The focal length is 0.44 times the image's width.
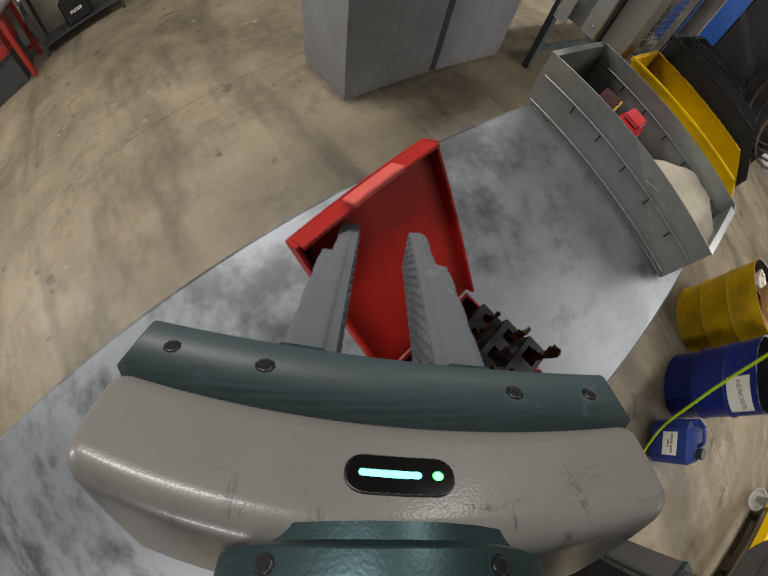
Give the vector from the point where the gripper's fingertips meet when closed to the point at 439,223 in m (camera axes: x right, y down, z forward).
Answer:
(0.044, -0.025, 0.052)

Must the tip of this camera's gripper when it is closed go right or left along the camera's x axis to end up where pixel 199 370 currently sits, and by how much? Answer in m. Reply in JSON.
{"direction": "left", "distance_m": 0.039}

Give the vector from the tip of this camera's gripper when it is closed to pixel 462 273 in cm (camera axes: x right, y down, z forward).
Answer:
(7.2, 1.2, 9.6)

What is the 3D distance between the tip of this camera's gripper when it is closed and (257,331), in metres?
0.204

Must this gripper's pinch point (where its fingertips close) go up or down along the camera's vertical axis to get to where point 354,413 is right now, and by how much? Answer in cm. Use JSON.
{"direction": "down", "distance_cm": 5.0}

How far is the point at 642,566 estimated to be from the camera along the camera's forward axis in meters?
0.393

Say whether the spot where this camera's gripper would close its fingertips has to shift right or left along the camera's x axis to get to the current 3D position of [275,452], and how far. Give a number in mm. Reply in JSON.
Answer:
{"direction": "left", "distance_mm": 17}

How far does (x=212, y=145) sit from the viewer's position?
1471mm

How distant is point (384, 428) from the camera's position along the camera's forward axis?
6.2cm

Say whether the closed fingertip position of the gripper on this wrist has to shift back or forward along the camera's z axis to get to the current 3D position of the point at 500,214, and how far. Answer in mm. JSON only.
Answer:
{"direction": "forward", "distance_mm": 212}

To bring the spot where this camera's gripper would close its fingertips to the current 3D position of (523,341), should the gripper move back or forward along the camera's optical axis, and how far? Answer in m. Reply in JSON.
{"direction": "forward", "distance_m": 0.077}

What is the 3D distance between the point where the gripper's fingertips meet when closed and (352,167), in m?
1.417

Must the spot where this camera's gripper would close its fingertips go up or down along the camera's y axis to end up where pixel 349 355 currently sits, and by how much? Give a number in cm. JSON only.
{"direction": "down", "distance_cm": 4.1}

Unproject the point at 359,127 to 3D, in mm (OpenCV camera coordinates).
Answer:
(-123, -807, 1585)

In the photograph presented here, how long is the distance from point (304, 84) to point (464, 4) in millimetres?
995

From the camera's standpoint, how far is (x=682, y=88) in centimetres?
47.6

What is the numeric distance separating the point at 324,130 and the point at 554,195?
1.401m

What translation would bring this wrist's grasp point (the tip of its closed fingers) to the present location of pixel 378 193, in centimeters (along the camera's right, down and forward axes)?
(-0.2, -3.4, 0.2)

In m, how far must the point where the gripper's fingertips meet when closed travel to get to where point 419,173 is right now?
0.061

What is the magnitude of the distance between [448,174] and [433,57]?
180.6 centimetres
